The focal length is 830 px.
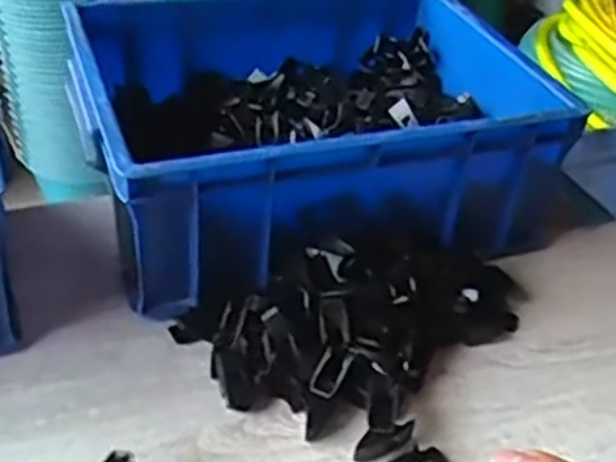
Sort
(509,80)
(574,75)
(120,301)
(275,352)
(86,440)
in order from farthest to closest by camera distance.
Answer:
(574,75) > (509,80) > (120,301) > (275,352) > (86,440)

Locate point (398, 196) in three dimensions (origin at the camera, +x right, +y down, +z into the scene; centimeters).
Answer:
(6.3, -2.4, 57.4)

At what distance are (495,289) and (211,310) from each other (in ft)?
0.680

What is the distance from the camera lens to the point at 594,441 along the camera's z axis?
0.515 m

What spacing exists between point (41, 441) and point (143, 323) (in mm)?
108

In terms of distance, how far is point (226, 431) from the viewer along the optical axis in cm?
49.9

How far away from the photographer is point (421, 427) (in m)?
0.511

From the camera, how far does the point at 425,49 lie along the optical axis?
757 millimetres

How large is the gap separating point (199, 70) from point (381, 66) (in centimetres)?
17.2

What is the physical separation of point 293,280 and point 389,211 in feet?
0.271

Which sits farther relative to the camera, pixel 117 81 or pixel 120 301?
pixel 117 81

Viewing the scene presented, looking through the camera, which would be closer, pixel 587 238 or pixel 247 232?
pixel 247 232

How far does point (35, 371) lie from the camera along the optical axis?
1.703ft

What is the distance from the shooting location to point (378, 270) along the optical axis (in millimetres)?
569

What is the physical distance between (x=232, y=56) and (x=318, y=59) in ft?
0.270

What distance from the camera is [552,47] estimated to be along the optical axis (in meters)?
2.098

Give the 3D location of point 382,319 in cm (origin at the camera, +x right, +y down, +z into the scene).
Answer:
(4.8, 5.8, 53.8)

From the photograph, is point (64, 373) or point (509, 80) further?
point (509, 80)

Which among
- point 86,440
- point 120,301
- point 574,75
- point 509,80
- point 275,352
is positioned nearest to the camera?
point 86,440

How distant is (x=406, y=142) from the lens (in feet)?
1.789

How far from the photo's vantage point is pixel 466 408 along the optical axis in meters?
0.527

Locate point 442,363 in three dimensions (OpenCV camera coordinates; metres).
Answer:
(0.091, 0.090, 0.562)

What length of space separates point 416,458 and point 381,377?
52 millimetres
